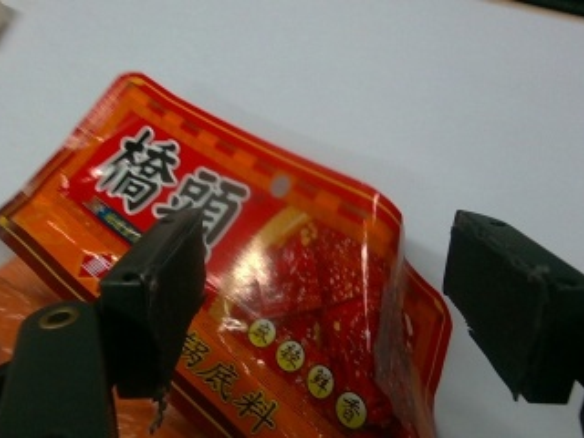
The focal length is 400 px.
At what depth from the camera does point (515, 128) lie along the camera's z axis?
19.4 centimetres

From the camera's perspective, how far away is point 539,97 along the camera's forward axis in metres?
0.21

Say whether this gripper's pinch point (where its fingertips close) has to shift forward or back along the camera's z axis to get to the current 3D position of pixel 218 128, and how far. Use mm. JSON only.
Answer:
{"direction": "forward", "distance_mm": 47}

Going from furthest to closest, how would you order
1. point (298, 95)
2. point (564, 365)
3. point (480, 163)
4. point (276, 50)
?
point (276, 50) → point (298, 95) → point (480, 163) → point (564, 365)

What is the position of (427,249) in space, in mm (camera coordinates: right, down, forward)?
(53, 12, 156)

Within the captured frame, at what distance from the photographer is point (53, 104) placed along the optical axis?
0.684 feet

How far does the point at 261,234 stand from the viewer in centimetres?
13.5

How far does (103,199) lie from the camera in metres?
0.15

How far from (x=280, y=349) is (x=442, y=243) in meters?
0.08

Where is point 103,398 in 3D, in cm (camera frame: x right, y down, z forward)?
(-2.3, 2.2, 4.8)

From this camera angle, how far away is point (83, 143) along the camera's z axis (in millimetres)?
166

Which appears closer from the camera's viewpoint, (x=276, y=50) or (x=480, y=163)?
(x=480, y=163)

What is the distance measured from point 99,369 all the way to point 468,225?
0.08 meters

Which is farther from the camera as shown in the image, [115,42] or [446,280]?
[115,42]

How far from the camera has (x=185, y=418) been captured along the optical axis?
113 millimetres

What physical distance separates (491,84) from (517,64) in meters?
0.03

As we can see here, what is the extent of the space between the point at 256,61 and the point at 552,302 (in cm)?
20.4

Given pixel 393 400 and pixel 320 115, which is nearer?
pixel 393 400

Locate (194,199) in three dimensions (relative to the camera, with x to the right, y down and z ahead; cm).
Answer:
(-3.6, -0.7, 14.8)

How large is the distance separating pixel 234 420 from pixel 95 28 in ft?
0.83

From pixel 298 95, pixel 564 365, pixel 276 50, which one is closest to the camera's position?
pixel 564 365

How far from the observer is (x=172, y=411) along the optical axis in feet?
0.38

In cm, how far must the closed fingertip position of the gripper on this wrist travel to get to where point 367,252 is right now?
2.1

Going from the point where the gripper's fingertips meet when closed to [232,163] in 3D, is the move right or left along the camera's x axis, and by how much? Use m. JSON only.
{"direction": "left", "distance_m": 0.030}

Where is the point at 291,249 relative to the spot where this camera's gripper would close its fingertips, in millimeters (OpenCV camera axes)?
(-7, 3, 18)

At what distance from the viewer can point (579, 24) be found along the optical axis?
0.24 meters

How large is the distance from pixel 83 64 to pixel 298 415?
0.736ft
